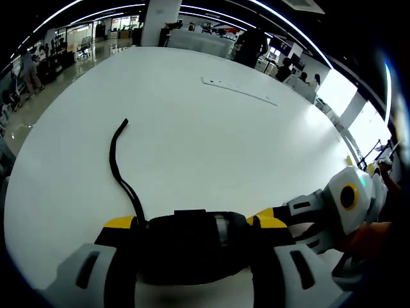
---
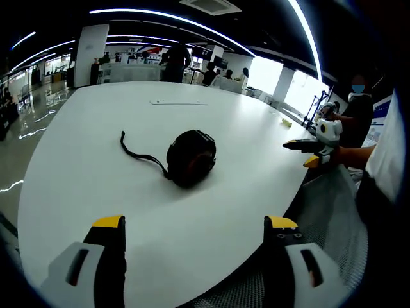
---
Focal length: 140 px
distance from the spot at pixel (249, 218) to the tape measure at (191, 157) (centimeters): 14.6
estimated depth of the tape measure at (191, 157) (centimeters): 20.1
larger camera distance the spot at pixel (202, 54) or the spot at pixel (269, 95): spot at pixel (269, 95)
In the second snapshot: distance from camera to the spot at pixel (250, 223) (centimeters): 20.0
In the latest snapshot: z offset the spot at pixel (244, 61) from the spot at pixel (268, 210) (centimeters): 514.5
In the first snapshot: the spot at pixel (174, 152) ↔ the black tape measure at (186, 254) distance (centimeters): 14.7
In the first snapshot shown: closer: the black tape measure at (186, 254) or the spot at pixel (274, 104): black tape measure at (186, 254)
